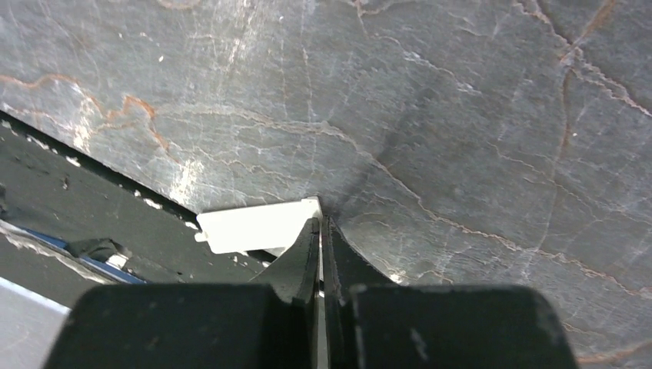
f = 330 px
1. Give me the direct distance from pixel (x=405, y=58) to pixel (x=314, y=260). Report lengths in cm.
About 7.4 cm, straight-line.
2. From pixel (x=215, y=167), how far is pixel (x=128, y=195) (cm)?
Somewhere around 5.2 cm.
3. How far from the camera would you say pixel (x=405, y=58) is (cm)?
11.4 cm.
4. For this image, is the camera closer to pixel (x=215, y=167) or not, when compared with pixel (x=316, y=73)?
No
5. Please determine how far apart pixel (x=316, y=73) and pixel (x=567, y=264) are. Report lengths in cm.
Straight line: 13.5 cm.
